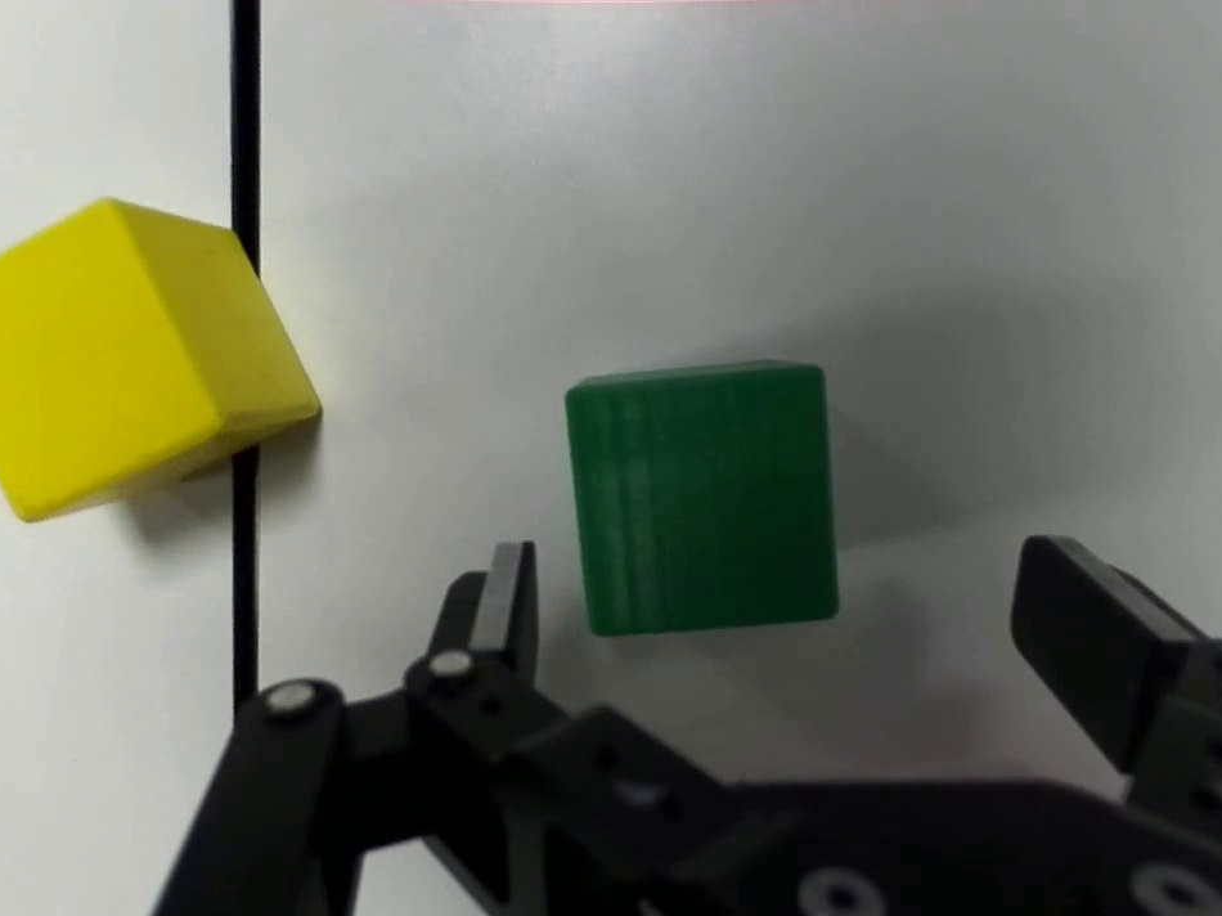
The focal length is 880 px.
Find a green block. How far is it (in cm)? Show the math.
Position in the image: (700, 439)
Edge pixels: (693, 368), (713, 627)
Apparent span = sqrt((713 - 693)^2 + (627 - 368)^2) = 260 px
True span ≈ 5.0 cm
Depth = focal length * true span / apparent span = 880 * 5.0 / 260 = 16.9 cm
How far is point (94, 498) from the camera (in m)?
0.182
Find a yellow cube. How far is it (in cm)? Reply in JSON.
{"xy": [106, 338], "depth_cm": 17.0}
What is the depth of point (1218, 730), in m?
0.094
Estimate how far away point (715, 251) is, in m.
0.210
